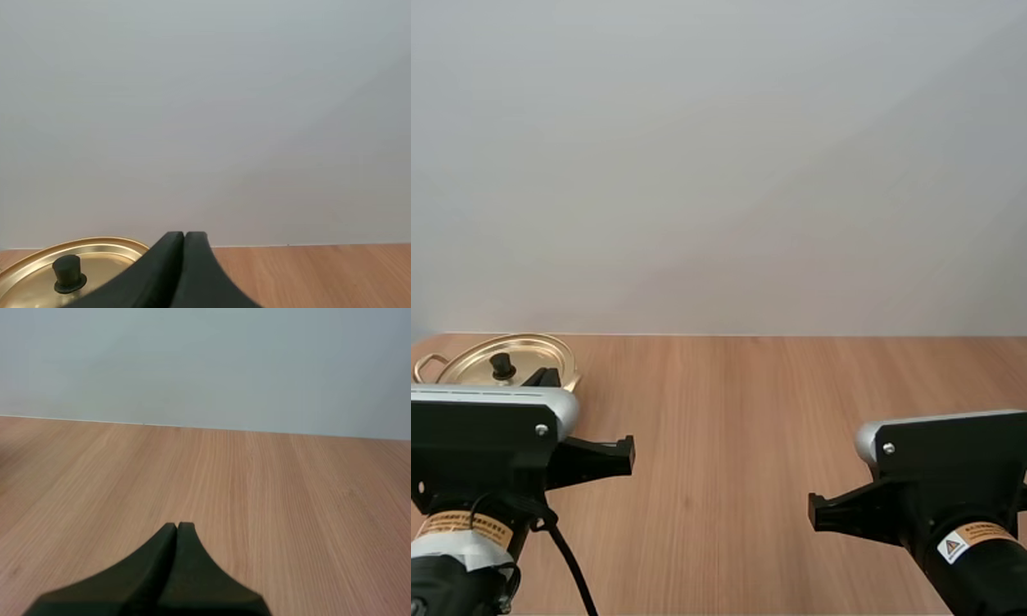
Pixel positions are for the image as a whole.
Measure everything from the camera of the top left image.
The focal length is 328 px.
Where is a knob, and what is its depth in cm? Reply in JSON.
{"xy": [69, 274], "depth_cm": 28.5}
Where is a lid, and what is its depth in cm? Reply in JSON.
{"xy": [23, 298], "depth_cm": 28.7}
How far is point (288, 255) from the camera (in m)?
0.492
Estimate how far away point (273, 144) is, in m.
0.473
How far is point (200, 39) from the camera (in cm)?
42.2
